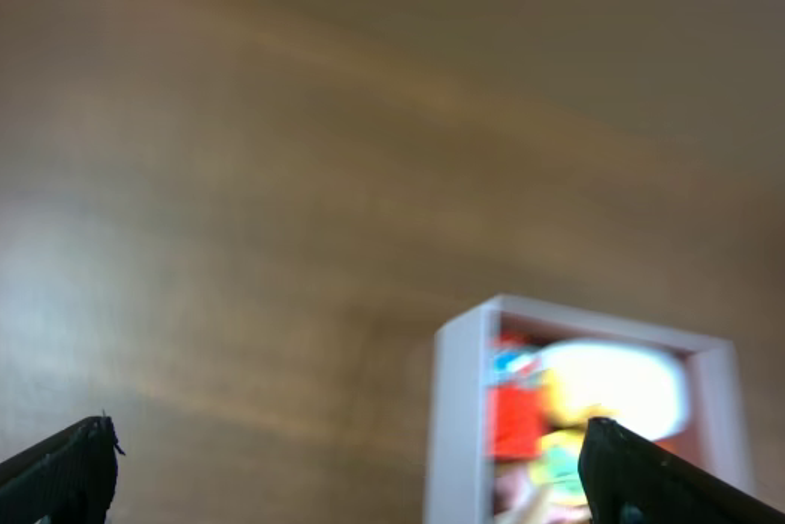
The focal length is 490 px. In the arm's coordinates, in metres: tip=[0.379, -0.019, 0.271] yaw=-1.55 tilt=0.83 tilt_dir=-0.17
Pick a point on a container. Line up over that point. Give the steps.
Container: pixel (461, 403)
Going straight down, the gripper lands at: (268, 444)
Gap right in the image: about 0.134 m
Gap up in the image: about 0.029 m
Image right, in the arm's axes = (cos(yaw), sin(yaw)) = (cos(-1.55), sin(-1.55)) = (0.021, -1.000)
Image up, in the arm's axes = (-sin(yaw), cos(yaw)) = (1.000, 0.021)
Move = gap right * image right + gap up * image up = 0.134 * (0.021, -1.000) + 0.029 * (1.000, 0.021) = (0.032, -0.133) m
New position = tip + move = (0.379, -0.019) + (0.032, -0.133) = (0.411, -0.152) m
Length of the move = sqrt(0.032^2 + (-0.133)^2) = 0.137 m
Lined up before the move (within 0.02 m)? 0.137 >= 0.02, so no
